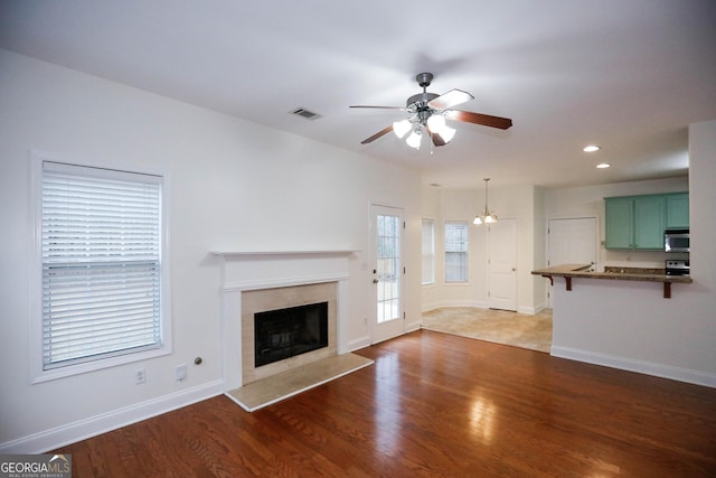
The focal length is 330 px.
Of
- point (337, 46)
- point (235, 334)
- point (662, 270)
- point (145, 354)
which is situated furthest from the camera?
point (662, 270)

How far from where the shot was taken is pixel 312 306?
417 cm

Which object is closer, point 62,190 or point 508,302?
point 62,190

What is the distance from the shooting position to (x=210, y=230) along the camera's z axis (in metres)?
3.23

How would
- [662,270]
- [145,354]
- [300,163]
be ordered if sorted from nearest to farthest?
[145,354] < [300,163] < [662,270]

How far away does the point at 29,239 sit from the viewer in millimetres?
2324

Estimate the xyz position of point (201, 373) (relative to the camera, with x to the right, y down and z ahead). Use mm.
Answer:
(-1512, 1301, 3164)

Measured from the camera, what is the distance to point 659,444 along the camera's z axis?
2455mm

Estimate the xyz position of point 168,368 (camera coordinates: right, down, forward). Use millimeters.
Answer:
(-1715, 1174, 2953)

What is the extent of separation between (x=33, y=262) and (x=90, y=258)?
12.7 inches

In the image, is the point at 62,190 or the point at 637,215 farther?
the point at 637,215

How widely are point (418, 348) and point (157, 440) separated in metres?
3.29

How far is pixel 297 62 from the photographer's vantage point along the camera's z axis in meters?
2.34

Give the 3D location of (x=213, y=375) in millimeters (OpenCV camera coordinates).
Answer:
(-1438, 1355, 3242)

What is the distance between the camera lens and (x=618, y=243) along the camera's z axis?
628 centimetres

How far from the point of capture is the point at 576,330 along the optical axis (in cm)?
436

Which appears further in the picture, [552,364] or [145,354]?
[552,364]

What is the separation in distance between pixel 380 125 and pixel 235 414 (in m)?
3.16

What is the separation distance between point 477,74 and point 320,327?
3.32 m

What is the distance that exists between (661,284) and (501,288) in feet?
11.8

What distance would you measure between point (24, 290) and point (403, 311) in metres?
4.49

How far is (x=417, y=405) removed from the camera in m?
3.06

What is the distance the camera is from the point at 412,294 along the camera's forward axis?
18.5 ft
